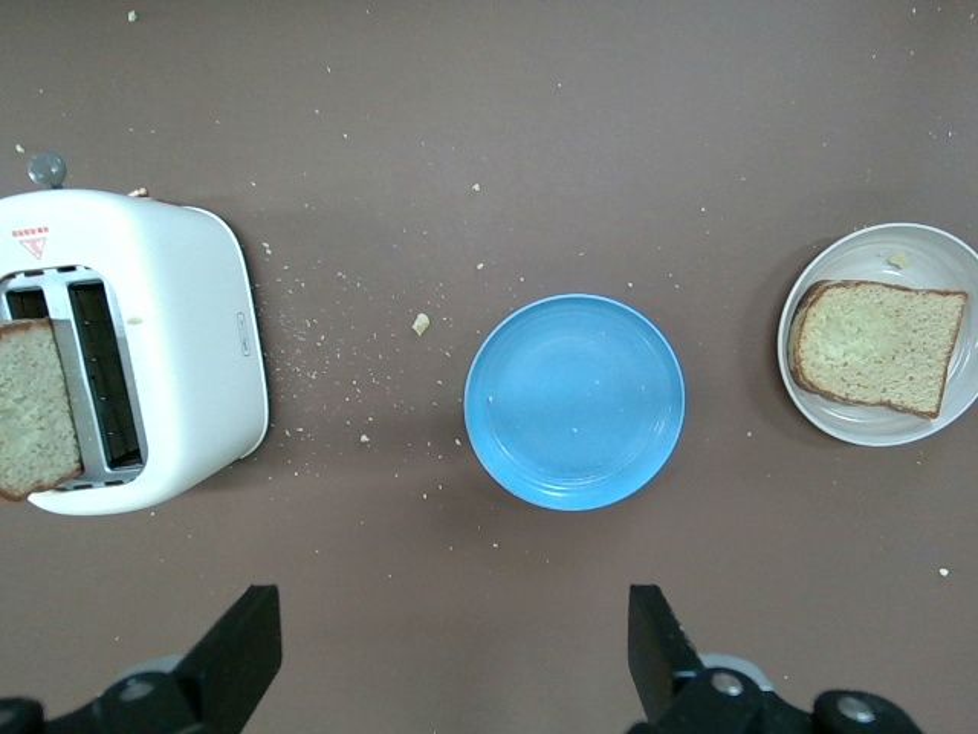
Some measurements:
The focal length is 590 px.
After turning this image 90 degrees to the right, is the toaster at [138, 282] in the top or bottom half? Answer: top
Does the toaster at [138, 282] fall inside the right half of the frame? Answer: no
